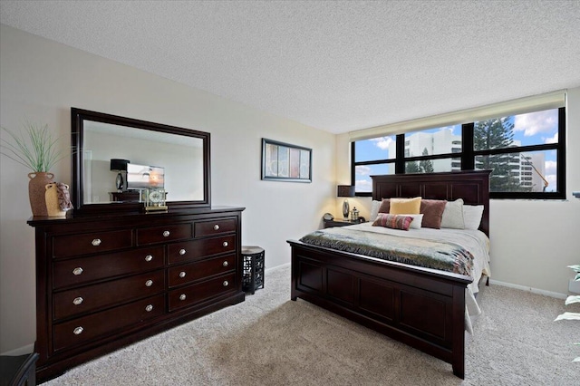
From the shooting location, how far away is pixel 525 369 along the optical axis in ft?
5.65

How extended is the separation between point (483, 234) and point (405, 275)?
205cm

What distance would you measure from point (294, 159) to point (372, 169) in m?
1.62

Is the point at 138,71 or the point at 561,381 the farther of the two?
the point at 138,71

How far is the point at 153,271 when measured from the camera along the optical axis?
215 cm

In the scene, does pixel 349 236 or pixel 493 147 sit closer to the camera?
pixel 349 236

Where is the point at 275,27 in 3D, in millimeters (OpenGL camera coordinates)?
(-105, 1230, -1868)

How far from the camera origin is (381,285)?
2.12 m

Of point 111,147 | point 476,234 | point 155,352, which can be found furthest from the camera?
point 476,234

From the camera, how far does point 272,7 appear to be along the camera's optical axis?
1670mm

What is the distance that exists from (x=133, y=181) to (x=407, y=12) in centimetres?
265

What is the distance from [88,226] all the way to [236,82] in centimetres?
197

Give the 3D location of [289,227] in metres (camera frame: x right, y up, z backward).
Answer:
(-0.01, -0.58, -4.14)

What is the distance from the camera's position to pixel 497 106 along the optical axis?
3328mm

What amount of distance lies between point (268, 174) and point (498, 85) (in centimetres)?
297

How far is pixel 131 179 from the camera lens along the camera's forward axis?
7.88 ft

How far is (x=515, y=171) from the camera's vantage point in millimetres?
3369

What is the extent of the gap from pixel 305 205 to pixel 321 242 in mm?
1860

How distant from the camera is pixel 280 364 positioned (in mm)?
1786

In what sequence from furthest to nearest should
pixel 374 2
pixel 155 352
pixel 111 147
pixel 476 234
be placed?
pixel 476 234
pixel 111 147
pixel 155 352
pixel 374 2

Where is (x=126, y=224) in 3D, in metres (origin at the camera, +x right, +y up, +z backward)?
(-1.30, -0.25, -2.00)

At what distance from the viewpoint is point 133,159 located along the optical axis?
2.43 m

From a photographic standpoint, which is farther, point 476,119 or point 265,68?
point 476,119
